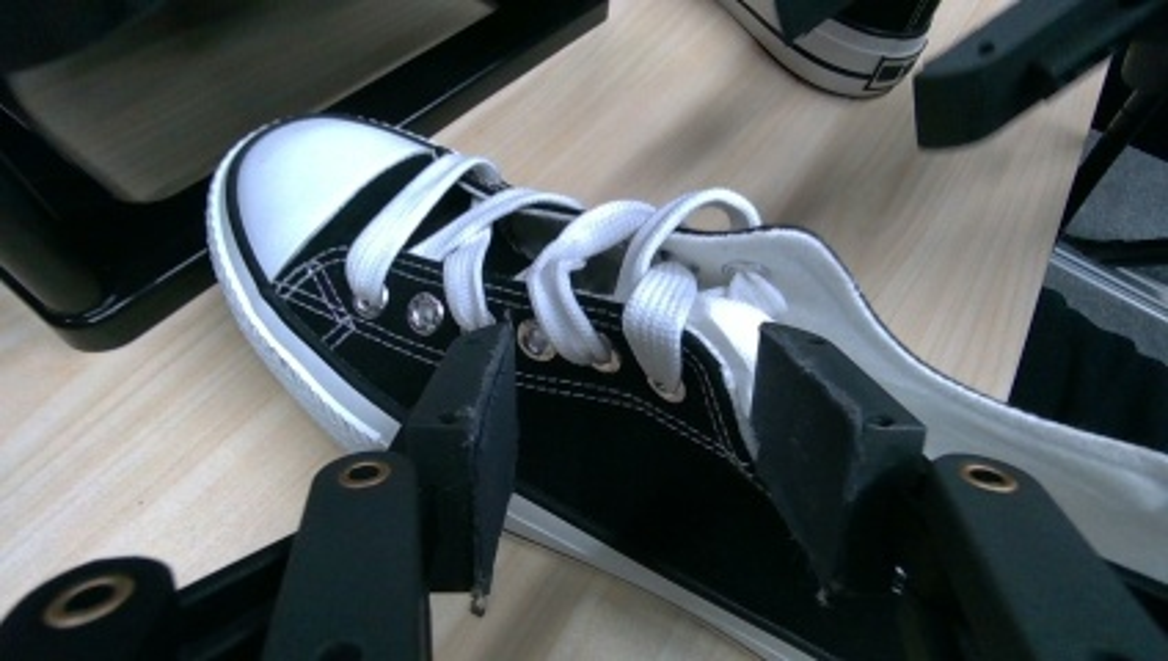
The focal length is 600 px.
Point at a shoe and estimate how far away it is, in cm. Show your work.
Pixel: (384, 252)
Opposite edges: (597, 566), (765, 225)
Apparent size = √((765 - 597)² + (566 - 225)²) = 380 px
Actual size ≈ 9.2 cm
Depth = focal length · actual size / apparent size = 600 · 9.2 / 380 = 14.5 cm
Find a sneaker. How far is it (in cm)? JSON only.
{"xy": [852, 56], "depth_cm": 27.8}
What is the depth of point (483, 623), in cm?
15.4
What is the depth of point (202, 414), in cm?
17.3
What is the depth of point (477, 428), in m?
0.074
